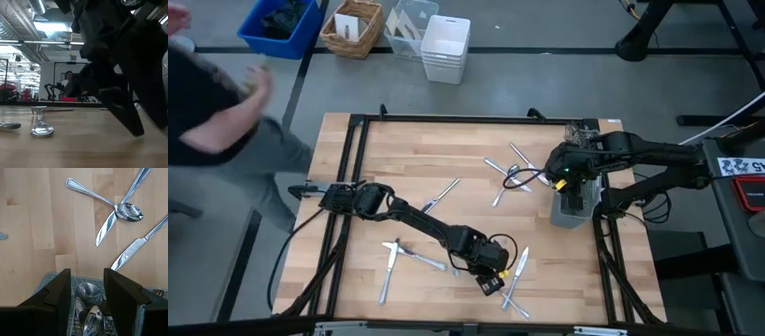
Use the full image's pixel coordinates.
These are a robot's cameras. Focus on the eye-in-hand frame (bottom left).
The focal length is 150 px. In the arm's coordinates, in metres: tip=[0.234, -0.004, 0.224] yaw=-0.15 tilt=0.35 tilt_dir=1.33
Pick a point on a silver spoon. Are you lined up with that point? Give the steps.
Silver spoon: pixel (123, 210)
Where the gripper would land: (74, 257)
Offset right in the picture ≈ 0.103 m
Offset up in the picture ≈ 0.103 m
Picture right, in the arm's axes = (cos(yaw), sin(yaw)) = (cos(-0.15), sin(-0.15)) = (0.989, -0.149)
Picture up, in the arm's axes = (-sin(yaw), cos(yaw)) = (0.149, 0.989)
Move = offset right * picture right + offset up * picture up = 0.103 * (0.989, -0.149) + 0.103 * (0.149, 0.989) = (0.117, 0.087) m
New position = tip + move = (0.234, -0.004) + (0.117, 0.087) = (0.351, 0.083) m
Length of the move = sqrt(0.117^2 + 0.087^2) = 0.146 m
Lined up (within 0.02 m)? 0.146 >= 0.02, so no
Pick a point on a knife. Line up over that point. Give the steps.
Knife: pixel (144, 239)
Where the gripper would land: (74, 257)
Offset right in the picture ≈ 0.161 m
Offset up in the picture ≈ 0.041 m
Picture right, in the arm's axes = (cos(yaw), sin(yaw)) = (cos(-0.15), sin(-0.15)) = (0.989, -0.149)
Picture up, in the arm's axes = (-sin(yaw), cos(yaw)) = (0.149, 0.989)
Move = offset right * picture right + offset up * picture up = 0.161 * (0.989, -0.149) + 0.041 * (0.149, 0.989) = (0.165, 0.017) m
New position = tip + move = (0.234, -0.004) + (0.165, 0.017) = (0.399, 0.013) m
Length of the move = sqrt(0.165^2 + 0.017^2) = 0.166 m
Lined up to begin with (within 0.02 m)? 0.166 >= 0.02, so no
